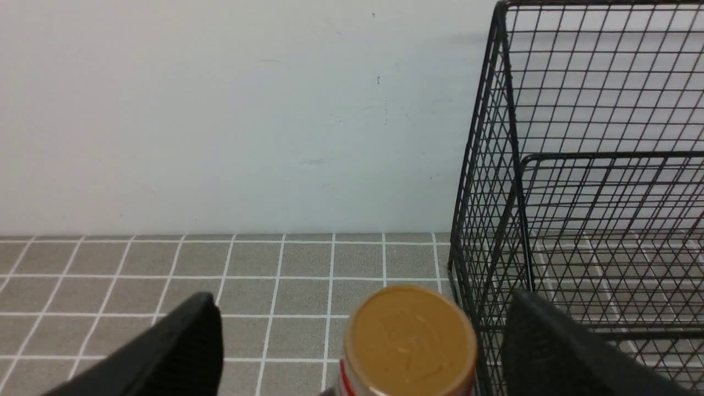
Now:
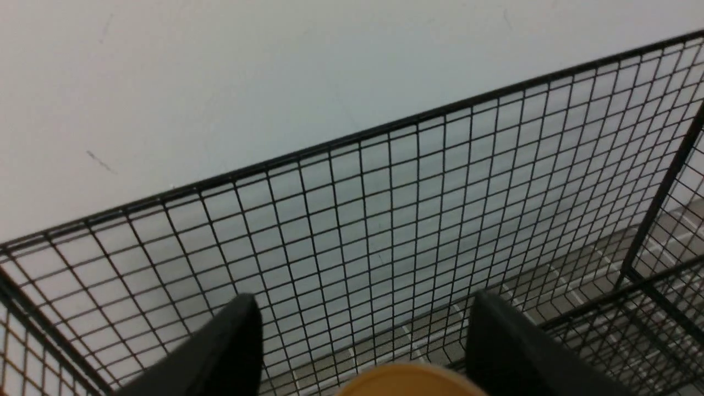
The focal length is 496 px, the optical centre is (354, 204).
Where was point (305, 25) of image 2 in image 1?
out of view
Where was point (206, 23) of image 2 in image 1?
out of view
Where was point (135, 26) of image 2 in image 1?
out of view
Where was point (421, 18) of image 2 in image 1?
out of view
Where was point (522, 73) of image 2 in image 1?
out of view
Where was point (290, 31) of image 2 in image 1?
out of view
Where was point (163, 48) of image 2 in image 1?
out of view
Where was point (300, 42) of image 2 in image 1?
out of view
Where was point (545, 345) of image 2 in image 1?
on the gripper
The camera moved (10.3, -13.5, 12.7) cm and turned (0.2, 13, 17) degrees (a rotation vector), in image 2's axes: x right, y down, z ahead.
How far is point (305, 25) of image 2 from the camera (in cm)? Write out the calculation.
Same point in image 1: out of view, so can't triangulate
Depth by eye: about 42.8 cm
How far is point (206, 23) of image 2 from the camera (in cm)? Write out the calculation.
Same point in image 1: out of view, so can't triangulate
Depth by eye: about 39.8 cm
